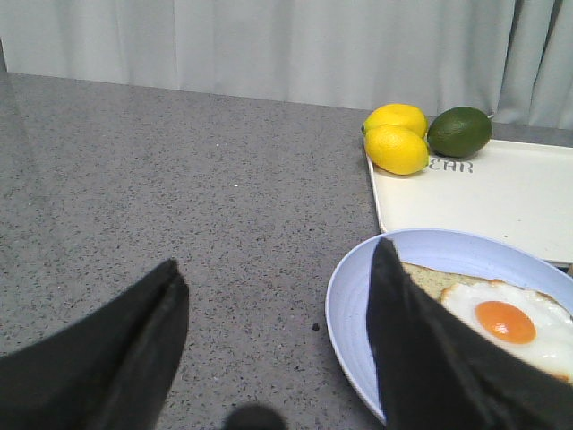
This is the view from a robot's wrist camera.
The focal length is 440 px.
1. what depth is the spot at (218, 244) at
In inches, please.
about 16.4 inches
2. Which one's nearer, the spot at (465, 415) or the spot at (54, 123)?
the spot at (465, 415)
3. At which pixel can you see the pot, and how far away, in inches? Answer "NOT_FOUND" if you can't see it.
NOT_FOUND
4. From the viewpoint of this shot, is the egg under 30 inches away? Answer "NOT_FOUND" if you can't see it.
yes
